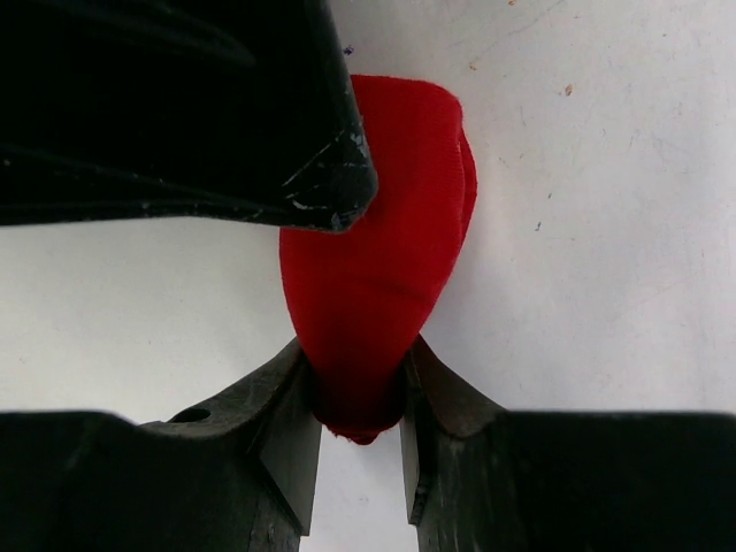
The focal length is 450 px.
Depth estimate for pixel x=677, y=93, please. Measure in cm.
12.5
how much further back is pixel x=546, y=68 compared to pixel x=422, y=117
Measure in cm.
2.8
How far is pixel x=590, y=313 away from pixel x=546, y=68? Measure in cm.
8.1
Can you measure pixel x=677, y=93 to pixel x=641, y=370? Measure in cm.
9.4
Find the real distance, not the image one, between pixel x=454, y=147 and pixel x=569, y=120. Measure in cm.
5.1
In this picture, how far from the camera is pixel x=641, y=370? Measure in cm.
16.3
Less than 16 centimetres from the camera: is that where pixel x=454, y=147 is?
yep
Guess how far pixel x=569, y=120 is from the lens. Measure in cm.
12.8
